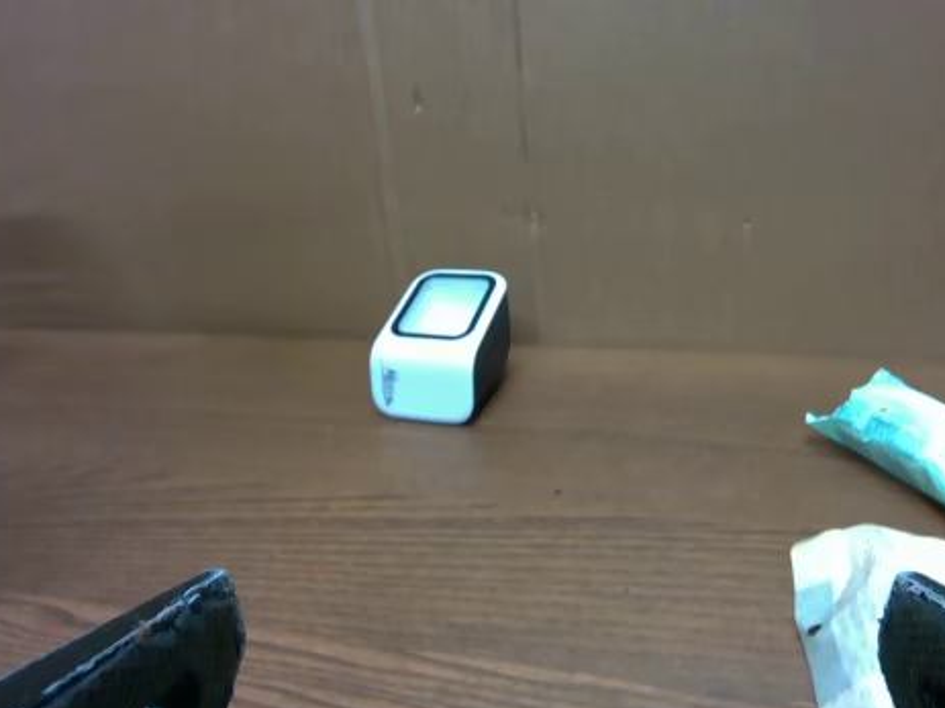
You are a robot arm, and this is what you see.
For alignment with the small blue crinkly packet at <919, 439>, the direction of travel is right.
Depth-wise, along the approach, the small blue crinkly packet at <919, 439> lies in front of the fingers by 272 millimeters.
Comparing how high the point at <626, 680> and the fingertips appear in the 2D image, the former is lower.
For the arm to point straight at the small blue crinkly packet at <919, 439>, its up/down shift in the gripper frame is 135 millimeters down.
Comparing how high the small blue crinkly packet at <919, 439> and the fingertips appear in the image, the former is higher.
